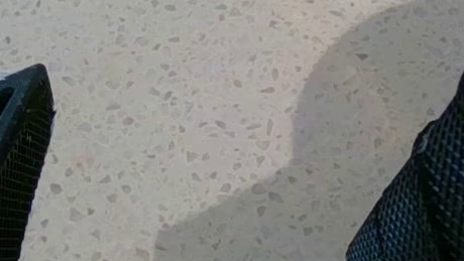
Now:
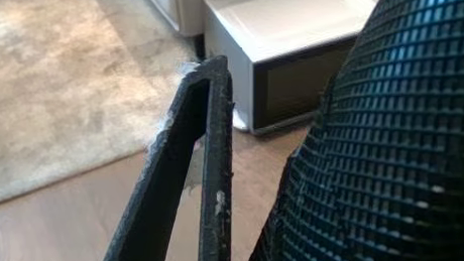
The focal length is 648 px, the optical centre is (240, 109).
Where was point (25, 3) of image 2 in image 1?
out of view
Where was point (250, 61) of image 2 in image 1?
out of view
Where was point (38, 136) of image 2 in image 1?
out of view
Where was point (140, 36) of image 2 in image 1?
out of view
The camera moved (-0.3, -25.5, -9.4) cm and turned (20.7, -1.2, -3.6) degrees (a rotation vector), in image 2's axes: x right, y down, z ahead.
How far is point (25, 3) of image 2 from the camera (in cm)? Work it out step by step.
In image 1: out of view, so can't triangulate
Estimated depth ≈ 231.3 cm
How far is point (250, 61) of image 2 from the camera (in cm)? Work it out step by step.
In image 1: out of view, so can't triangulate
Estimated depth ≈ 158.6 cm
